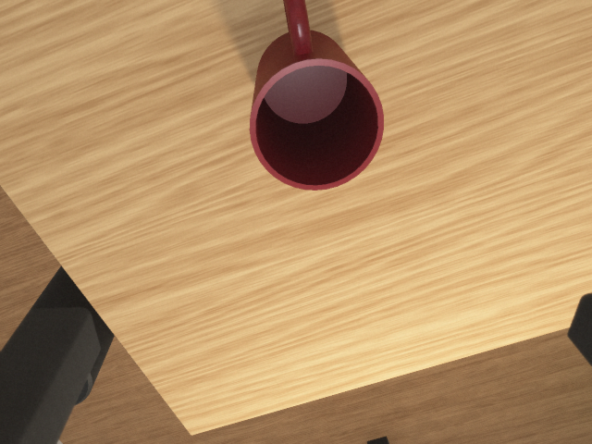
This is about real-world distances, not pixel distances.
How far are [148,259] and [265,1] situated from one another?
0.23m

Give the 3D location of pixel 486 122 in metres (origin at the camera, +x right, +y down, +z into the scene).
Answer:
(0.145, -0.076, 0.348)

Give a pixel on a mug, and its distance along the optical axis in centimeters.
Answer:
(313,109), 33.3 centimeters

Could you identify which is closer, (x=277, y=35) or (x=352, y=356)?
(x=277, y=35)

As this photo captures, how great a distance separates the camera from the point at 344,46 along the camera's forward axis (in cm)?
31.7

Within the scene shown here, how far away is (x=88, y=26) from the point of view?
303mm

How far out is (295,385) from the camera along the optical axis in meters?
0.48

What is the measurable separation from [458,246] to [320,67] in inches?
7.82

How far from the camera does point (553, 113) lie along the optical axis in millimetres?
347

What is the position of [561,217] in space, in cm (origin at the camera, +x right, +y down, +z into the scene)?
(22.9, -0.4, 39.3)

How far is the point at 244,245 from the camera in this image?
39.2cm

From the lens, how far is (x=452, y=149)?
357 mm

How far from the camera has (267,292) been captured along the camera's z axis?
1.370 feet

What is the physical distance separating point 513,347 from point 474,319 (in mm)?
1222

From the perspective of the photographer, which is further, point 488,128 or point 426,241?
point 426,241

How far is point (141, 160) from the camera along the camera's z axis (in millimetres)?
350

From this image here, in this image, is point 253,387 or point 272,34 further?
point 253,387

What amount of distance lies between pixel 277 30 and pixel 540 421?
1867 millimetres
